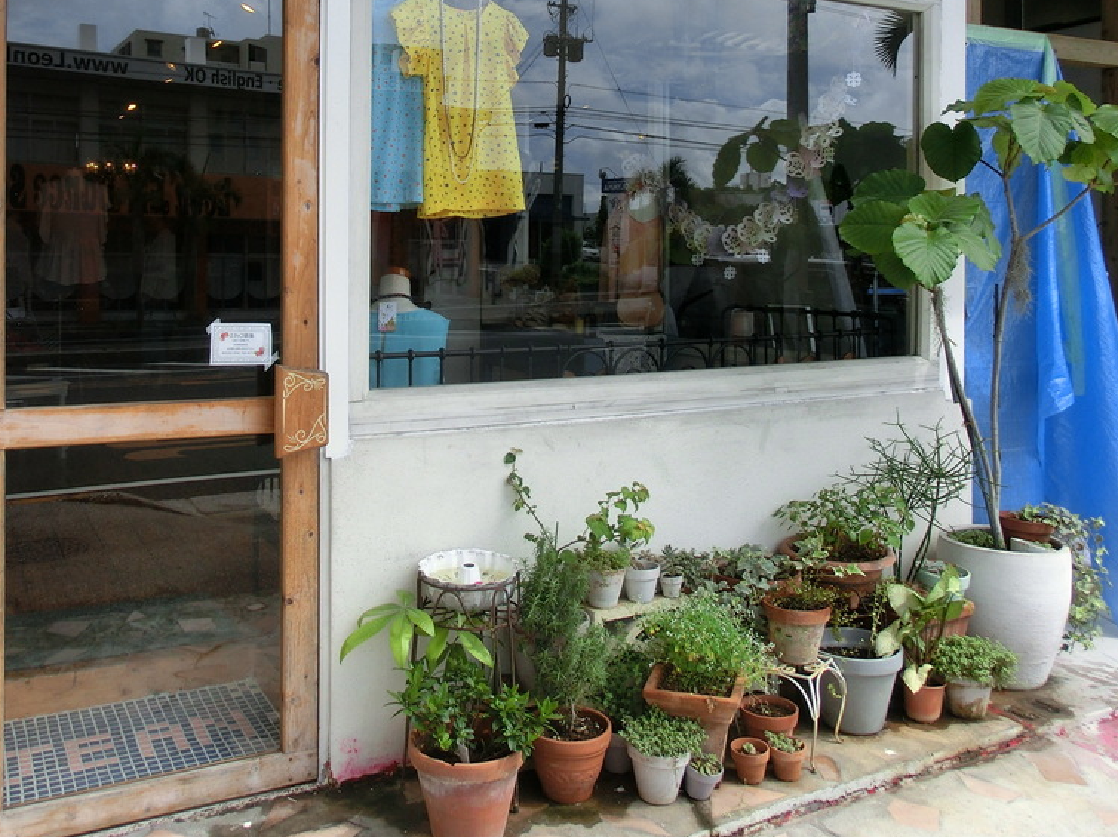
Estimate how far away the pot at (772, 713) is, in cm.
270.4
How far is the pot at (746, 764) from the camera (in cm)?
258.3
